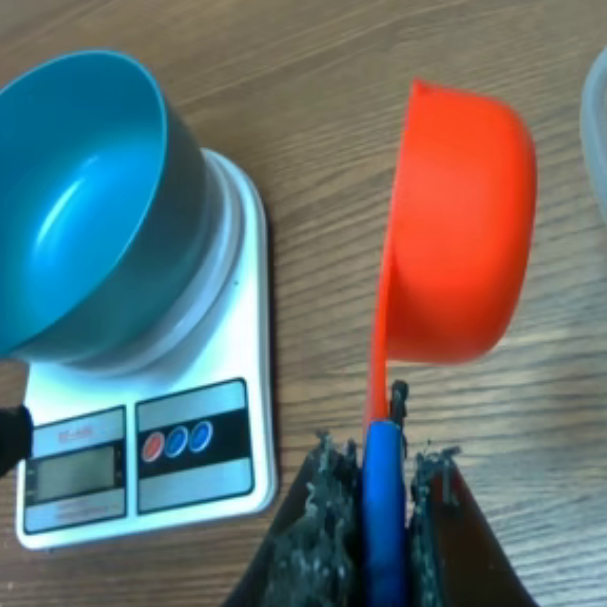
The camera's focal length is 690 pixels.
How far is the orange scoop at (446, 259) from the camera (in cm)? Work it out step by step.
Physical size ≈ 2.6 cm
Endpoints: (385, 250), (523, 272)
Apparent size = sqrt((523 - 385)^2 + (272 - 250)^2) = 140 px
Depth = focal length * physical size / apparent size = 690 * 2.6 / 140 = 12.8 cm
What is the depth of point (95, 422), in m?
0.36
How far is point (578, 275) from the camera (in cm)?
32.1
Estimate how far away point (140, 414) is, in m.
0.35
